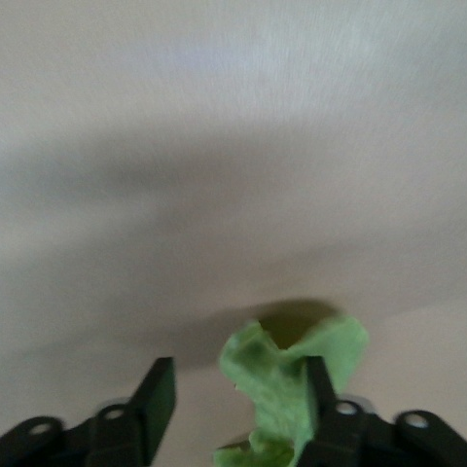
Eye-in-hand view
The estimated depth of the lettuce located at (287, 375) from the camera is 165 mm.
Laterally, the lettuce located at (287, 375) lies away from the gripper tips by 21 mm to the right.
